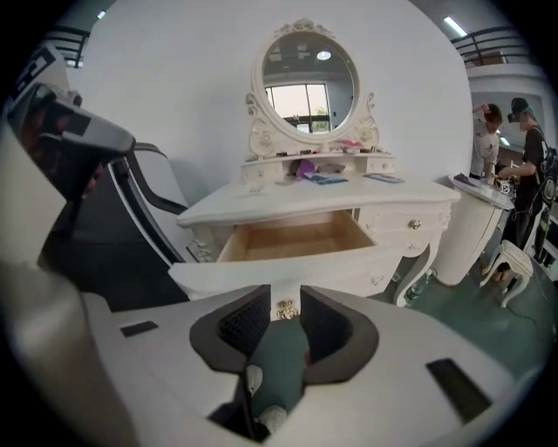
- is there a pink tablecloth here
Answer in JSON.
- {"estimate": false}
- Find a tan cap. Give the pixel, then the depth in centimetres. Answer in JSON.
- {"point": null, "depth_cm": null}
